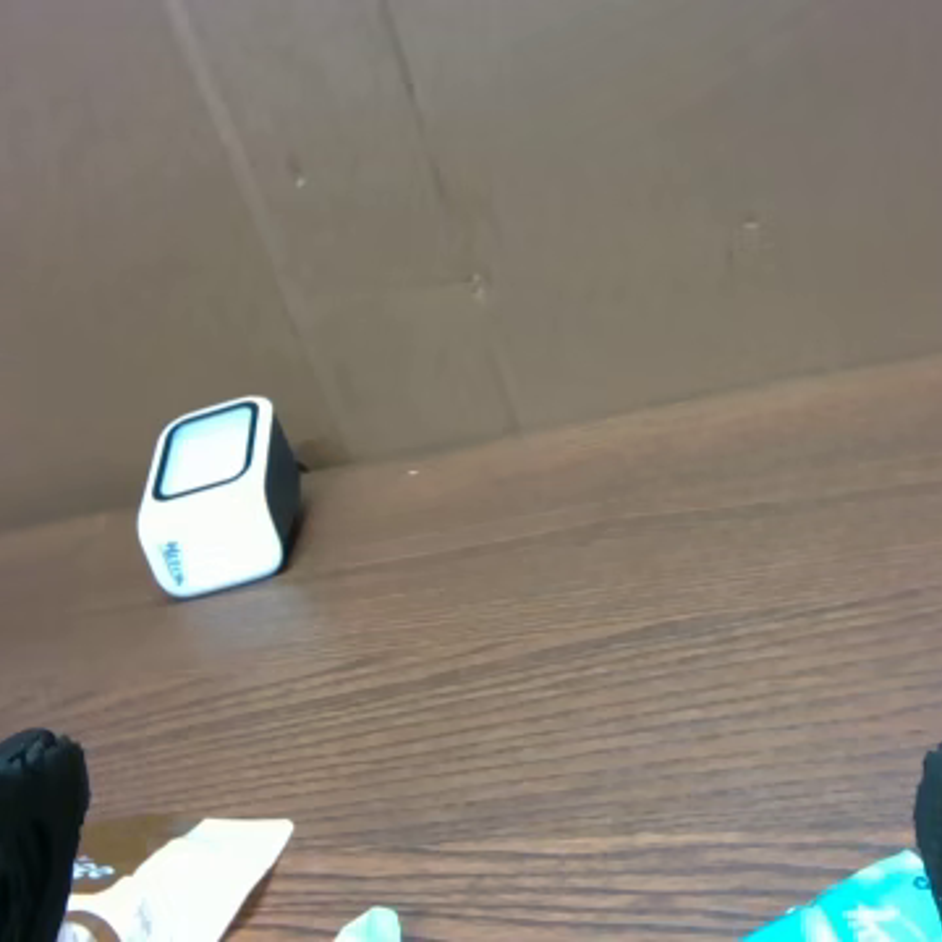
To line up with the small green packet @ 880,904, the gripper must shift right.
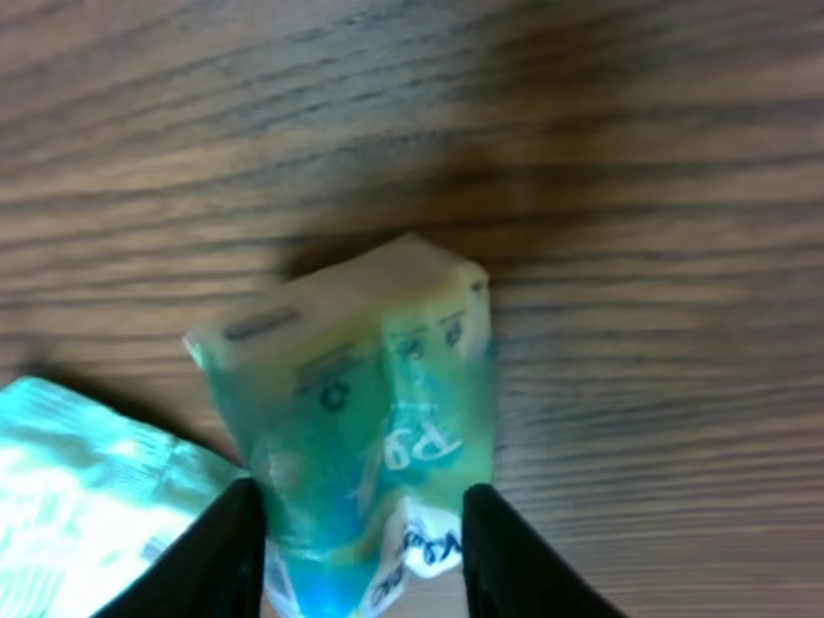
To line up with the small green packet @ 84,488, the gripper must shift left.
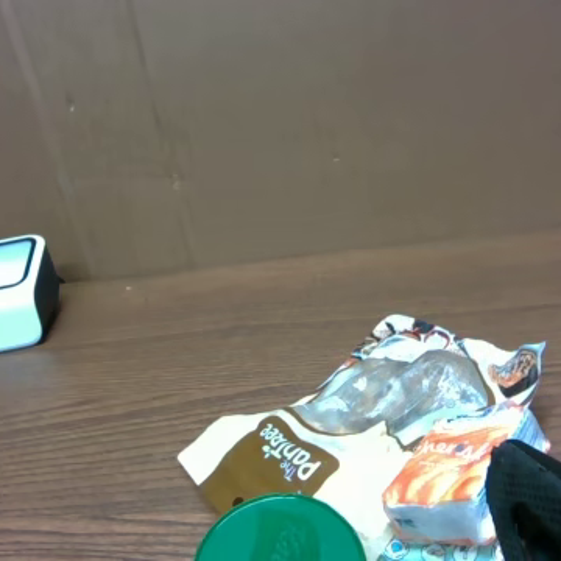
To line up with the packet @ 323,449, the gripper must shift right.
